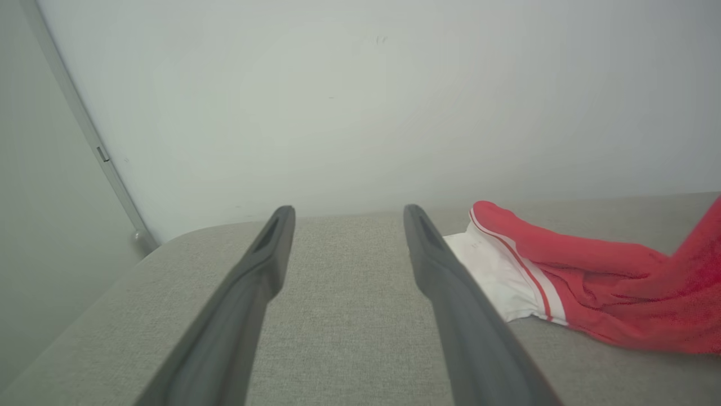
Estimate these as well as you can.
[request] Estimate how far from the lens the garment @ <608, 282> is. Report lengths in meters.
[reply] about 0.201 m
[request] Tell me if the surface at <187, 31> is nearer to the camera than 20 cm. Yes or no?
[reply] no
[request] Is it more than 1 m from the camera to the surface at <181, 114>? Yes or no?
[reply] no
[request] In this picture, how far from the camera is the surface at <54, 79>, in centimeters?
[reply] about 51.6 cm
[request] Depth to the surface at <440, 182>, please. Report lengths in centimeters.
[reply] about 60.3 cm
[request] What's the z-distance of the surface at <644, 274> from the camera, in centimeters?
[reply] about 18.2 cm
